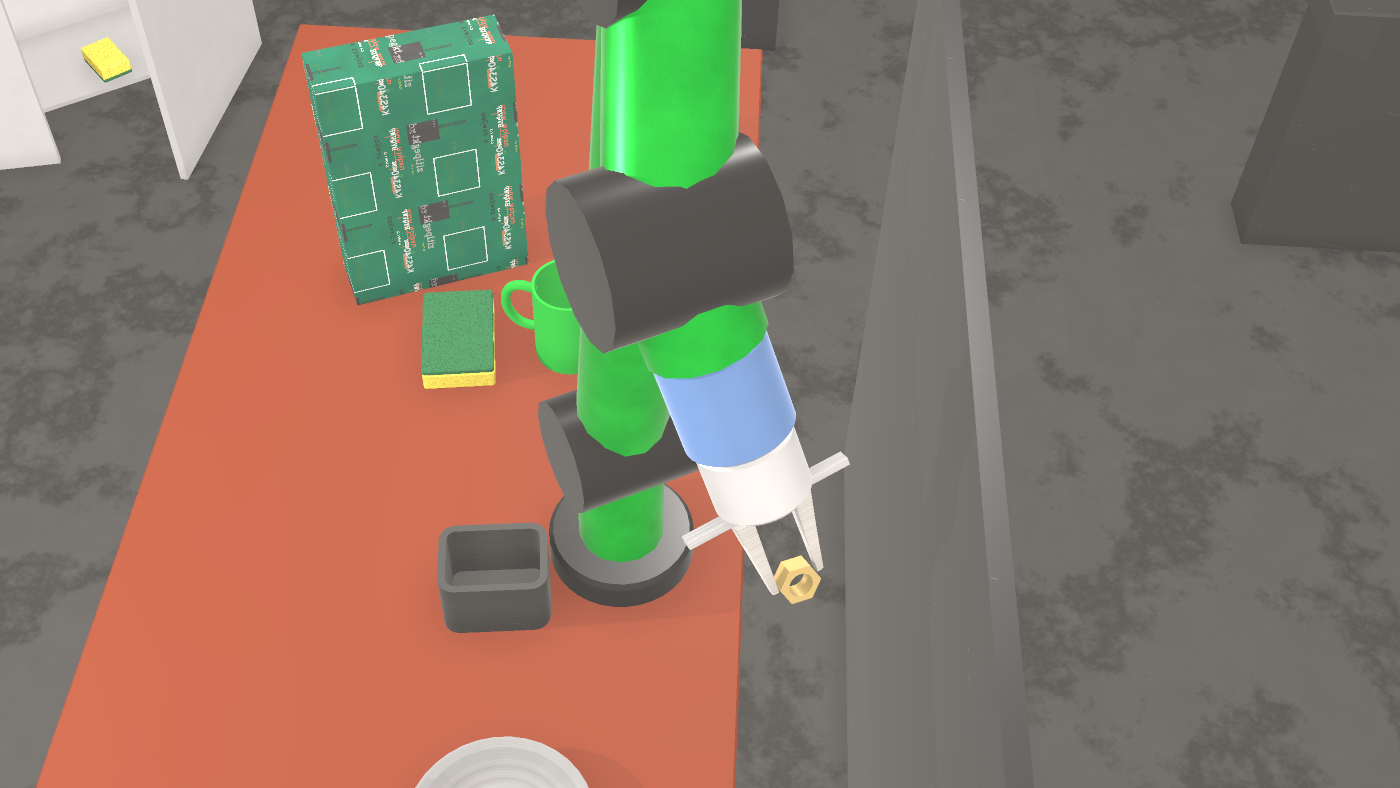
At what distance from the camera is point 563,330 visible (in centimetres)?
155.7

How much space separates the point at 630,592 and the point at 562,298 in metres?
0.356

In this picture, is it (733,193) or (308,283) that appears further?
(308,283)

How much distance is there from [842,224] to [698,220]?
2125 millimetres

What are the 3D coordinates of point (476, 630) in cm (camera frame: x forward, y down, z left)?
(140.6, 21.1, 19.9)

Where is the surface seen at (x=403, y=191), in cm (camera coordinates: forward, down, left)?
(156.7, -20.1, 29.4)

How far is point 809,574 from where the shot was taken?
3.380 feet

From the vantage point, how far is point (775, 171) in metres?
3.040

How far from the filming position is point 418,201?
1.583m

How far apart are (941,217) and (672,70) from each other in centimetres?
78.7

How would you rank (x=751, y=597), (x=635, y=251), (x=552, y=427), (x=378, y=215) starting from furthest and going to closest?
(x=751, y=597) > (x=378, y=215) > (x=552, y=427) > (x=635, y=251)

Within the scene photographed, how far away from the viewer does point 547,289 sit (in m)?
1.598

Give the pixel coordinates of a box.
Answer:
(421,156)

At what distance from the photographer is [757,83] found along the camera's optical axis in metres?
1.915

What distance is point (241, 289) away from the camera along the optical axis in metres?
1.670

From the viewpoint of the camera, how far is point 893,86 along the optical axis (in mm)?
3216

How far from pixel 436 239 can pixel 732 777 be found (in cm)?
64.4

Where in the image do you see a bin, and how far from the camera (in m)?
[494, 564], 1.441 m
